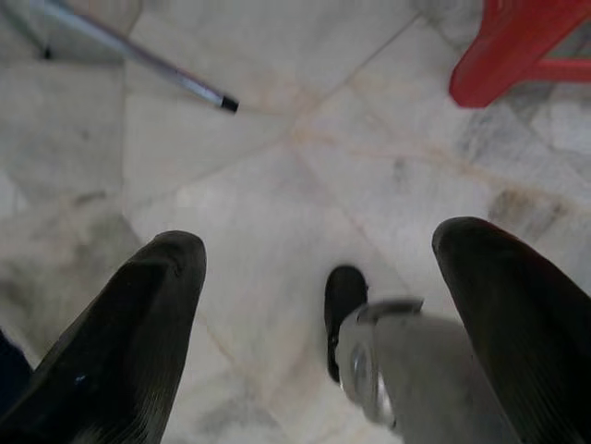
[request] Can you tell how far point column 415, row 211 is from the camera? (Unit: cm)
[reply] 63cm.
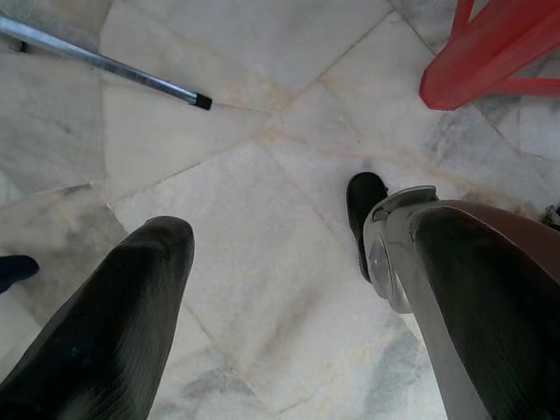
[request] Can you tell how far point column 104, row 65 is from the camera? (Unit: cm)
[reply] 50cm.
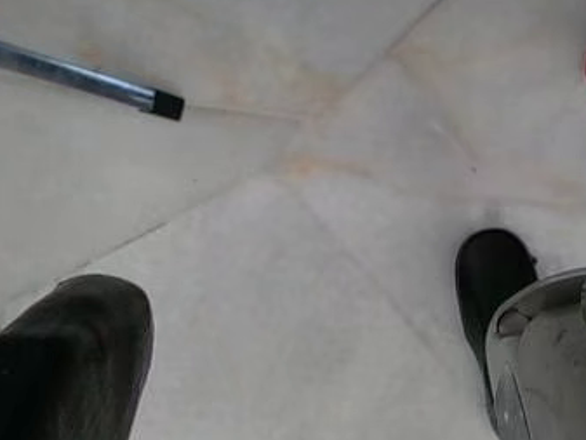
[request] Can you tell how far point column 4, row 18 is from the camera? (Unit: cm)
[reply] 70cm.
